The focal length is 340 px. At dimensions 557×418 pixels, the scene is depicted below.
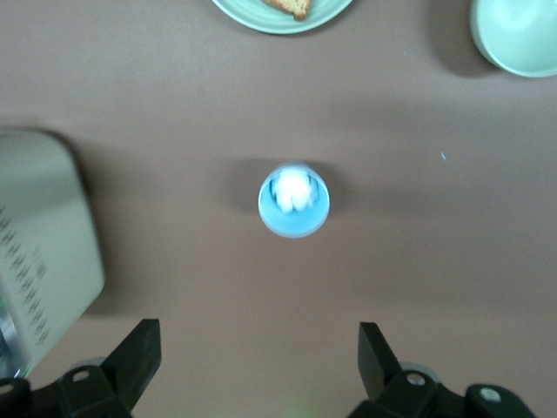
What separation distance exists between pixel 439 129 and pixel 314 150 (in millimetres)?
154

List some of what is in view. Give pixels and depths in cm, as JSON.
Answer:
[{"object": "toaster", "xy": [43, 252], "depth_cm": 36.3}, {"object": "pale cup", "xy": [295, 200], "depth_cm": 41.2}]

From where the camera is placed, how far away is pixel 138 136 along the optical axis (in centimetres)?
42.4

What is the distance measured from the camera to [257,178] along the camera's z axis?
44.0cm

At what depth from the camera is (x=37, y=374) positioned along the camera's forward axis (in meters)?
0.578

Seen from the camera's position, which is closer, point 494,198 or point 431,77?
point 431,77

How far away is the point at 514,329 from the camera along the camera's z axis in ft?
1.691

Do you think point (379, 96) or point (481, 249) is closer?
point (379, 96)

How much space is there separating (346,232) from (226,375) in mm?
324

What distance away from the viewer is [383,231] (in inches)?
18.21

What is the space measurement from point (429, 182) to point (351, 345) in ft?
0.922

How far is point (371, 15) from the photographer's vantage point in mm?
369

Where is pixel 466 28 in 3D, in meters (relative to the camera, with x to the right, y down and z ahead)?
(0.205, -0.204, 0.371)

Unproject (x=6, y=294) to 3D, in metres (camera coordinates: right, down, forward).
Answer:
(-0.260, 0.078, 0.317)

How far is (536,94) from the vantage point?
39.3cm

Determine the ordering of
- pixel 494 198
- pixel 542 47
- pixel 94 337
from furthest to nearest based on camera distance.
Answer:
pixel 94 337
pixel 494 198
pixel 542 47

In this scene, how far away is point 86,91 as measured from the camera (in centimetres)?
40.6

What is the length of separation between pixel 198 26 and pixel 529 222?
0.488m
